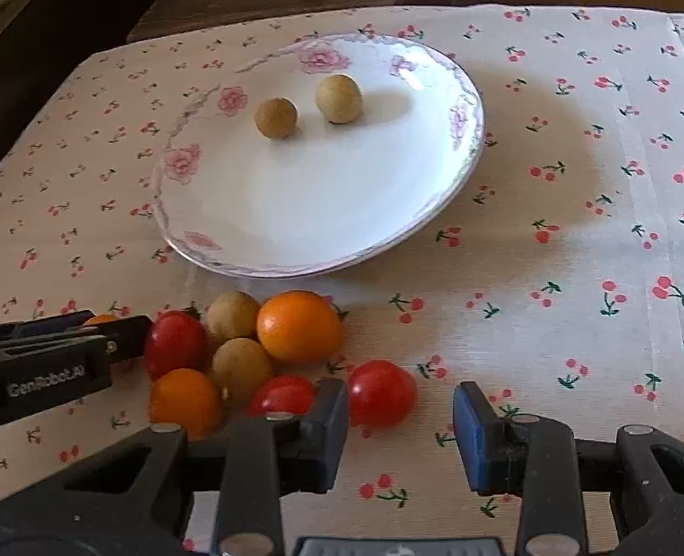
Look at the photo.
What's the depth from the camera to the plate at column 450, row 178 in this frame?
The depth is 0.237 meters.
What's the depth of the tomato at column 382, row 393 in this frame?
The depth is 0.198 meters.
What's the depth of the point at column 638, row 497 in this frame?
The depth is 0.064 meters.
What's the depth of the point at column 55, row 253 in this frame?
The depth is 0.313 meters.
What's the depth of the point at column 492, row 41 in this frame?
The depth is 0.332 meters.
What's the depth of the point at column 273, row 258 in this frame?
The depth is 0.260 meters.
